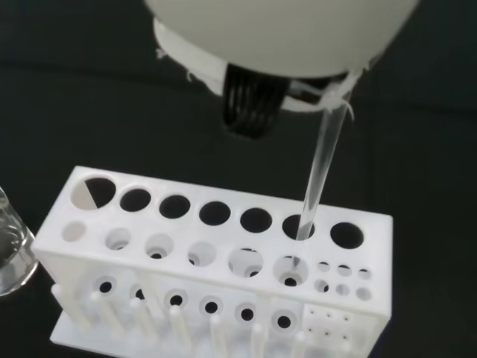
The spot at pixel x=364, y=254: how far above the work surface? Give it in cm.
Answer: 8.8 cm
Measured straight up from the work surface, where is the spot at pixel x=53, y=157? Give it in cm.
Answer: 0.0 cm
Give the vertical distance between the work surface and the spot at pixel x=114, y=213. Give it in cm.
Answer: 8.8 cm
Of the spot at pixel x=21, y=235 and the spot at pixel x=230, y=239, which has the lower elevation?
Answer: the spot at pixel x=21, y=235
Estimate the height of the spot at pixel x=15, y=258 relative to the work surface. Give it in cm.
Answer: 2.8 cm
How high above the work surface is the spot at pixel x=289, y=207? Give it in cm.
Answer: 8.7 cm
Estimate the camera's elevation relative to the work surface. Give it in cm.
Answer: 34.7 cm
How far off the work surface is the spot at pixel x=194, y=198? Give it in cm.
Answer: 8.7 cm
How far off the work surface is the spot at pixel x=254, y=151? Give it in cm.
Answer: 0.0 cm
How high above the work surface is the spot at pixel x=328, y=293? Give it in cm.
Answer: 8.7 cm
